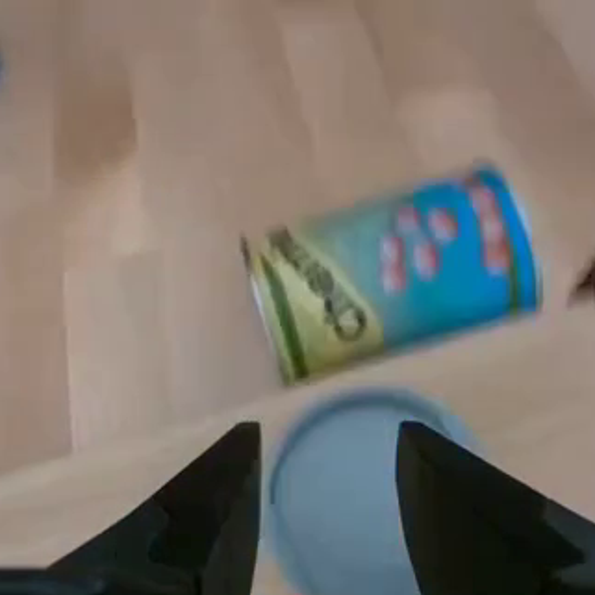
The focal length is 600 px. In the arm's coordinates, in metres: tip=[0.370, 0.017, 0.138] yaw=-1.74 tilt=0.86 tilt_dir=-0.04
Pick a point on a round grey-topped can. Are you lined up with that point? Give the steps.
Round grey-topped can: pixel (362, 516)
Going straight down, the gripper lands at: (342, 523)
Gap right in the picture ≈ 0.006 m
Gap up in the picture ≈ 0.002 m
Picture right, in the arm's axes = (cos(yaw), sin(yaw)) = (cos(-1.74), sin(-1.74)) = (-0.168, -0.986)
Picture up, in the arm's axes = (-sin(yaw), cos(yaw)) = (0.986, -0.168)
Move = gap right * picture right + gap up * picture up = 0.006 * (-0.168, -0.986) + 0.002 * (0.986, -0.168) = (0.001, -0.006) m
New position = tip + move = (0.370, 0.017) + (0.001, -0.006) = (0.371, 0.011) m
Length of the move = sqrt(0.001^2 + (-0.006)^2) = 0.006 m
Lined up (within 0.02 m)? 0.006 < 0.02, so yes
